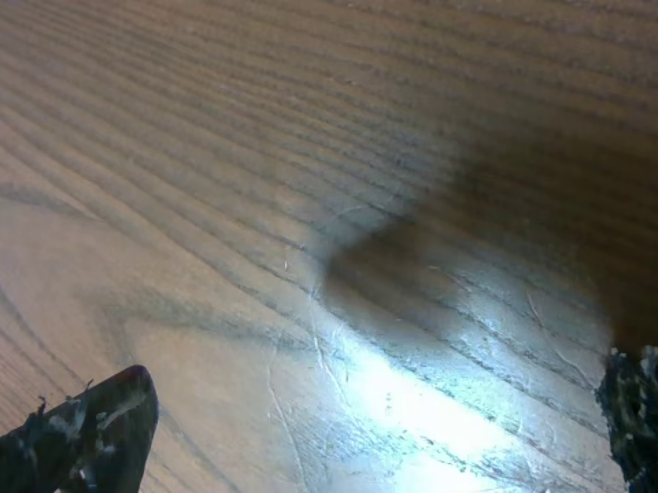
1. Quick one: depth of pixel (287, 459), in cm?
14.9 cm
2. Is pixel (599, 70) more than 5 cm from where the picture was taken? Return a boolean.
True
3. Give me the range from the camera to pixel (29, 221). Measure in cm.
19.9 cm
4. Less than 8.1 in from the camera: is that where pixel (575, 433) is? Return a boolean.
True
